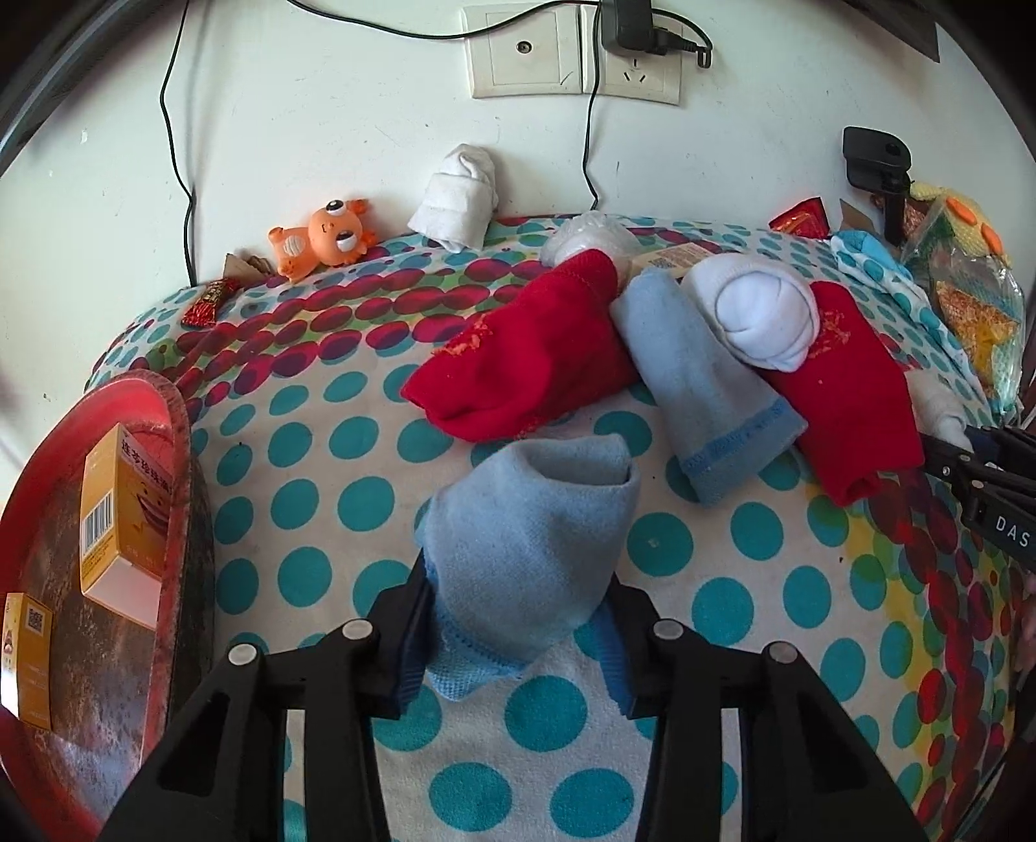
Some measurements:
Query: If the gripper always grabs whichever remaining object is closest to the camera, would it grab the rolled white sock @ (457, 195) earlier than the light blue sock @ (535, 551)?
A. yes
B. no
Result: B
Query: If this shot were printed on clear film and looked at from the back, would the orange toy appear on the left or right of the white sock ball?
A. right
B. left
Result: A
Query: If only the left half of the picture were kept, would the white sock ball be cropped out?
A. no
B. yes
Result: B
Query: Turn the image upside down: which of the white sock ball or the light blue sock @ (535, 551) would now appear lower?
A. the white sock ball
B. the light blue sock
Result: A
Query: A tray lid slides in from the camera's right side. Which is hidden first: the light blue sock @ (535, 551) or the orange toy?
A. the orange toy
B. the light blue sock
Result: B
